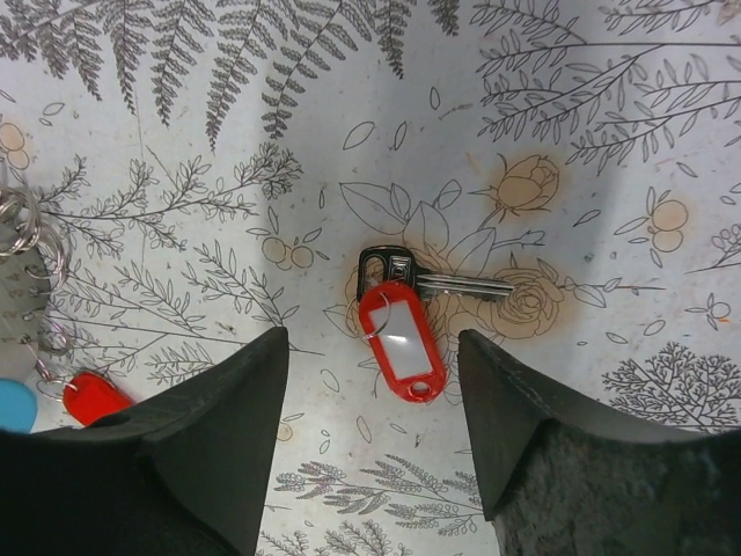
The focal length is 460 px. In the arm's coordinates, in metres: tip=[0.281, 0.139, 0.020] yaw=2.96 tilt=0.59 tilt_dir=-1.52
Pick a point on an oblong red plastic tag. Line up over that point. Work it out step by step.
Oblong red plastic tag: at (402, 342)
Spot straight below the gripper: (377, 327)
Gap right in the picture ≈ 0.009 m
Gap up in the picture ≈ -0.005 m
Picture right, in the arm's axes = (cos(yaw), sin(yaw)) = (cos(2.96), sin(2.96)) = (-0.984, 0.181)
Picture up, in the arm's axes = (-sin(yaw), cos(yaw)) = (-0.181, -0.984)
Move = gap right * picture right + gap up * picture up = 0.009 * (-0.984, 0.181) + (-0.005) * (-0.181, -0.984) = (-0.008, 0.007) m
Goal = tip + move = (0.281, 0.139) + (-0.008, 0.007) = (0.273, 0.146) m
Distance to move = sqrt((-0.008)^2 + 0.007^2) = 0.011 m
Already lined up (within 0.02 m)? 0.011 < 0.02, so yes
